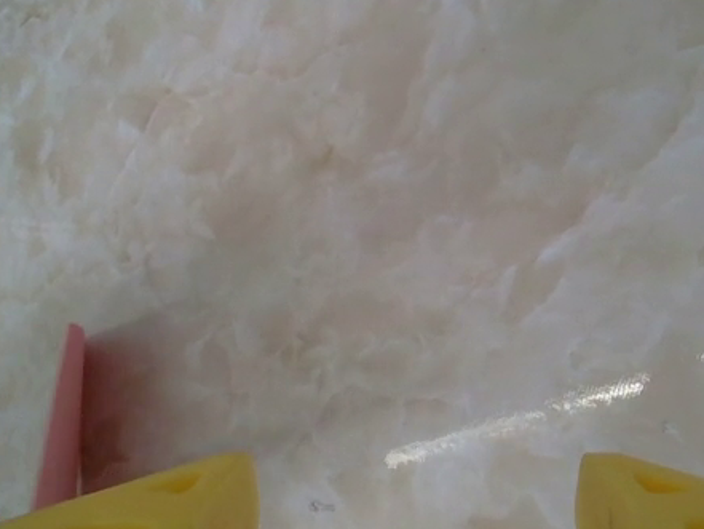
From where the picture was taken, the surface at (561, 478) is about 210 millimetres away.
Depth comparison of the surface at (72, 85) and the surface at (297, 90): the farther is the surface at (72, 85).
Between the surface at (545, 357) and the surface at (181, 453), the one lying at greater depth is the surface at (181, 453).
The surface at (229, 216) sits 314 millimetres from the camera.
